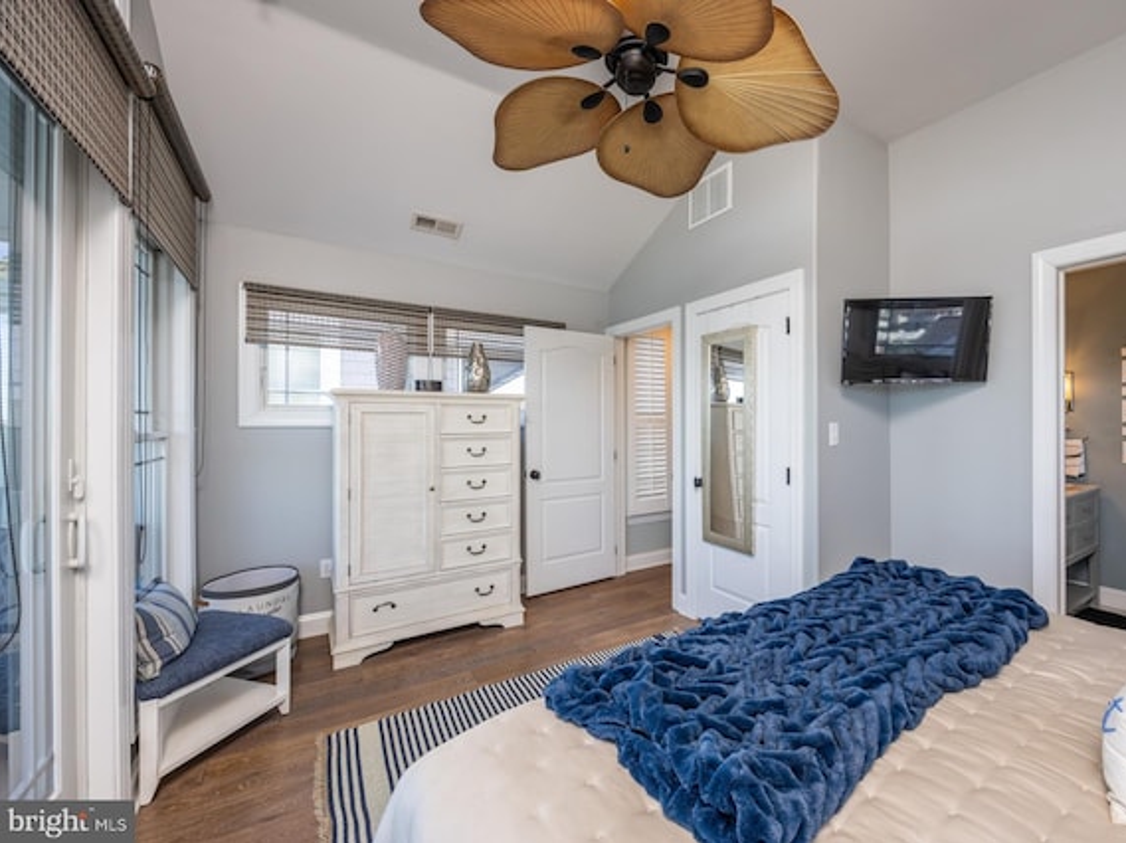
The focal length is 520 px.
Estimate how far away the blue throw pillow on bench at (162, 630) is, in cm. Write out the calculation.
Endpoints: (154, 579), (158, 676)
True size ≈ 35.6 cm
Size in pixels = √((158 - 154)² + (676 - 579)²) = 97 px
Distance from the camera = focal length · true size / size in pixels = 520 · 35.6 / 97 = 190.8 cm
